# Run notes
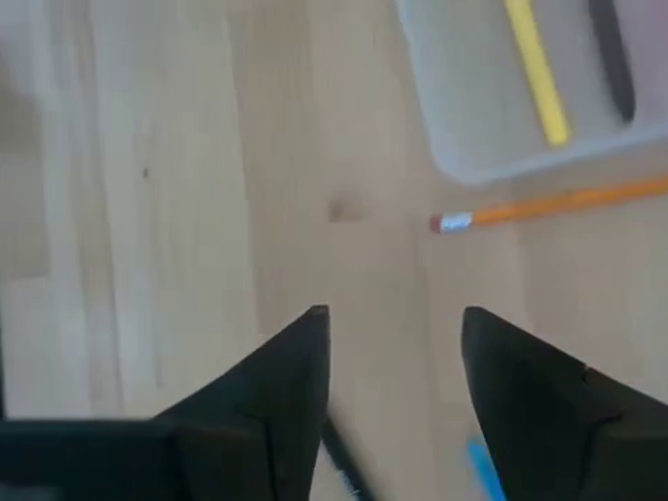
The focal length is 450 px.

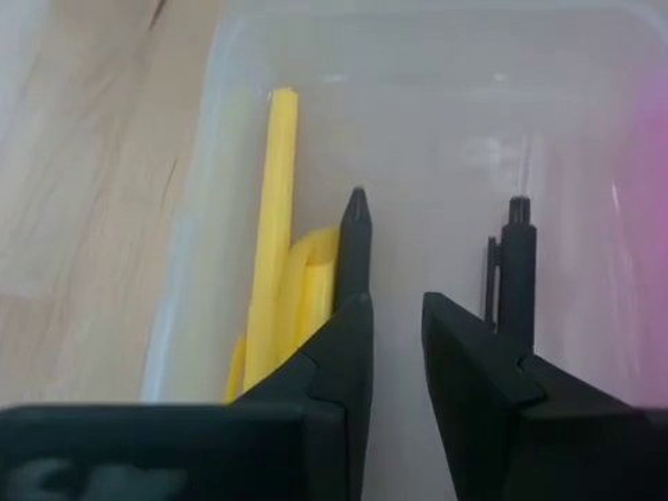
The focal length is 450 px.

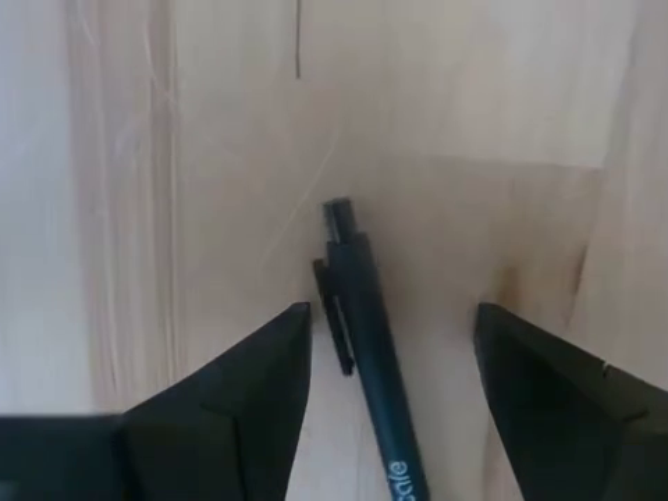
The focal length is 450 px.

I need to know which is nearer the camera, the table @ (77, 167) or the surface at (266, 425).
The surface at (266, 425)
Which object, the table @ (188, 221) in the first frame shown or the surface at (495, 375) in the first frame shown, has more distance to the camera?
The table @ (188, 221) in the first frame shown
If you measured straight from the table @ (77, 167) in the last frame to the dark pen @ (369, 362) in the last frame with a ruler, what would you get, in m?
~0.078 metres
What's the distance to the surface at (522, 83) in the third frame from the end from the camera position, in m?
~0.218 metres
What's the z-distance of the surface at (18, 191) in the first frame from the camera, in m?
~0.303 metres
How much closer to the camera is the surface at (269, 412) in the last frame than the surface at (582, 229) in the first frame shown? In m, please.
0.140 metres
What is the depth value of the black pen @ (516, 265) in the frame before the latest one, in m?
~0.138 metres
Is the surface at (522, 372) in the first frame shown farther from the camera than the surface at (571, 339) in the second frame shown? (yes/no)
No
